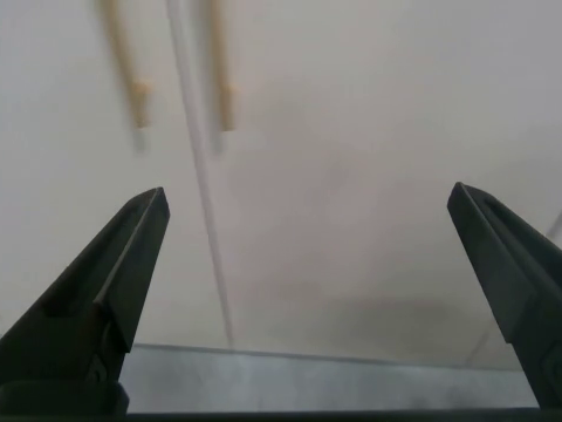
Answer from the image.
<question>Of the spot at pixel (388,405) and the spot at pixel (323,209), which sits deeper in the scene?
[A] the spot at pixel (388,405)
[B] the spot at pixel (323,209)</question>
<answer>A</answer>
<question>Of the spot at pixel (449,32) and the spot at pixel (385,385), which sits deeper in the scene?
[A] the spot at pixel (385,385)
[B] the spot at pixel (449,32)</question>
<answer>A</answer>
<question>Of the spot at pixel (101,131) and the spot at pixel (487,65), which sits deeper in the scene?
[A] the spot at pixel (487,65)
[B] the spot at pixel (101,131)</question>
<answer>B</answer>
<question>Find the distance between the spot at pixel (560,62) and the camera.
[A] 0.29m
[B] 0.49m
[C] 0.17m</question>
<answer>A</answer>
<question>Estimate how far the spot at pixel (101,131) lies from the spot at pixel (385,385) in the physical scene.
[A] 1.11m
[B] 0.66m
[C] 1.84m
[D] 3.06m</question>
<answer>B</answer>
<question>Between the spot at pixel (487,65) and the spot at pixel (560,62), what's the distance?
[A] 0.25m
[B] 0.12m
[C] 0.53m
[D] 0.05m</question>
<answer>D</answer>
<question>Distance, the spot at pixel (449,32) to the spot at pixel (323,209)?
[A] 2.03m
[B] 0.94m
[C] 0.20m
[D] 0.43m</question>
<answer>C</answer>
